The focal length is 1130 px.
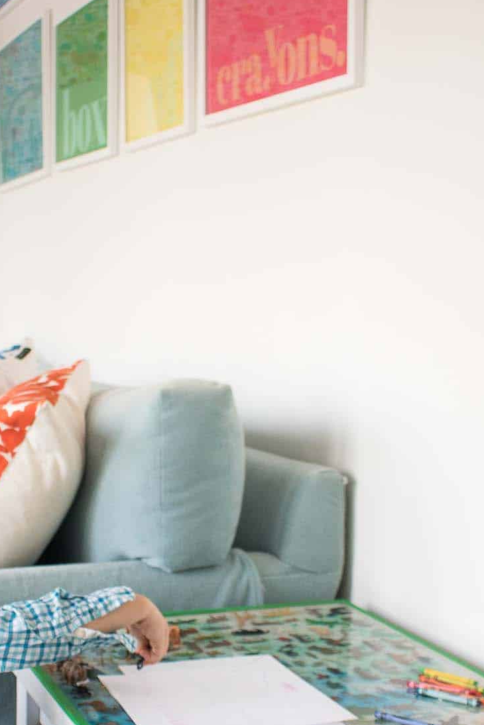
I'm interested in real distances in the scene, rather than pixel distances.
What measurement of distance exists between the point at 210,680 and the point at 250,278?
103 cm

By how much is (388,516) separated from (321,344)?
13.6 inches

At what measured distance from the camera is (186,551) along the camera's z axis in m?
1.78

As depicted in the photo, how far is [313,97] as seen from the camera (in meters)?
2.01

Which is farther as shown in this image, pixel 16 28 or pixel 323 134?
pixel 16 28

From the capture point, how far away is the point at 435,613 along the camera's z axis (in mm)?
1726

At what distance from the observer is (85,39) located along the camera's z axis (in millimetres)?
3052

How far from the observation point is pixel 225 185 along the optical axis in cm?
234

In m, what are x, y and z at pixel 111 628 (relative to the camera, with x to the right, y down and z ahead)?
(-0.16, 0.32, 1.33)

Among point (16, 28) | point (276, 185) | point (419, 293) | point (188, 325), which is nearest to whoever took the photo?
point (419, 293)

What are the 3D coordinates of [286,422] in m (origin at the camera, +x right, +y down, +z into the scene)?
(0.08, 0.11, 2.13)

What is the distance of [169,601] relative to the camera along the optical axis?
178cm

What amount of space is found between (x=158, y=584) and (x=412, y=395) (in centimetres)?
50

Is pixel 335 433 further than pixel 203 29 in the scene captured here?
No

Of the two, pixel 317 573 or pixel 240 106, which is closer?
pixel 317 573

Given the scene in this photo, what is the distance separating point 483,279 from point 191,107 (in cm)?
104

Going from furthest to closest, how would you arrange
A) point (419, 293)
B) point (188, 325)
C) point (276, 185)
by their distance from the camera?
point (188, 325)
point (276, 185)
point (419, 293)

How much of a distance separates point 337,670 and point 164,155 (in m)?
1.46

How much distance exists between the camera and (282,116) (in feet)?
6.97

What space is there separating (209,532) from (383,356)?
0.40m

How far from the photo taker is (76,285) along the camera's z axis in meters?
3.20

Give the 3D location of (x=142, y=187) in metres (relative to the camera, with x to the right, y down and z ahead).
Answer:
(-0.24, -0.42, 2.73)

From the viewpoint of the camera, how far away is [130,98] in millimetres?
2778
